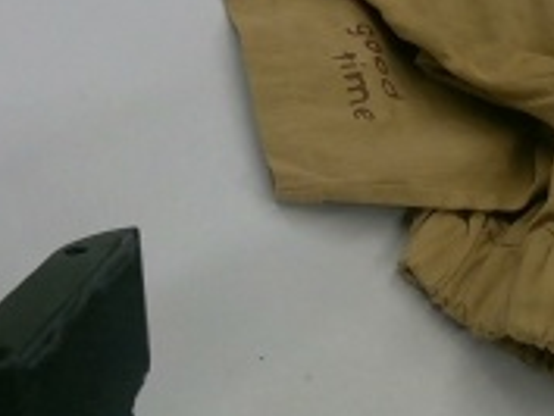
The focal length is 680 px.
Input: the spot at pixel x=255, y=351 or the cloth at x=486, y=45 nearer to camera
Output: spot at pixel x=255, y=351
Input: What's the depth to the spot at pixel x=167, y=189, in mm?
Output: 253
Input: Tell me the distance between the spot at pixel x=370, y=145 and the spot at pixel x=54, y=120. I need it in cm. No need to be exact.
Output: 12
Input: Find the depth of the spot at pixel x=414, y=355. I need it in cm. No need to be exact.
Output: 24
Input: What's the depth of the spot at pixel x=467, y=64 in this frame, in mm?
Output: 276
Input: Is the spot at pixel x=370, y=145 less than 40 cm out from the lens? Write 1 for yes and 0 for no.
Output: 1
